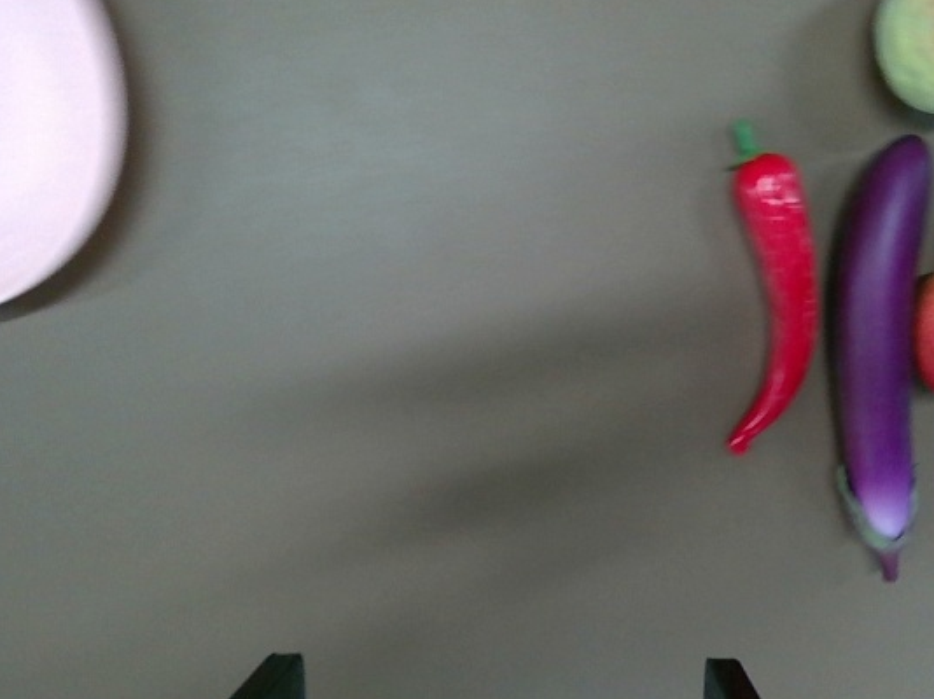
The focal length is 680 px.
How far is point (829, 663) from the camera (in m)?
0.436
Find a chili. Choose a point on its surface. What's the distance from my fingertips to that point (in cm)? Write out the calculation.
Where the fingertips would meet: pixel (506, 670), depth ≈ 16.4 cm
Chili: pixel (779, 303), depth ≈ 36.4 cm
Forward = object depth - fingertip depth = 36.4 - 16.4 = 20.0 cm
Right of the fingertips ≈ 13.4 cm
Down from the fingertips ≈ -12.2 cm
Total distance = sqrt(forward^2 + right^2 + down^2) = sqrt(20.0^2 + 13.4^2 + (-12.2)^2) = 27.0 cm
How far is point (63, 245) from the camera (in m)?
0.296
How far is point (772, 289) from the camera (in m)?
0.367
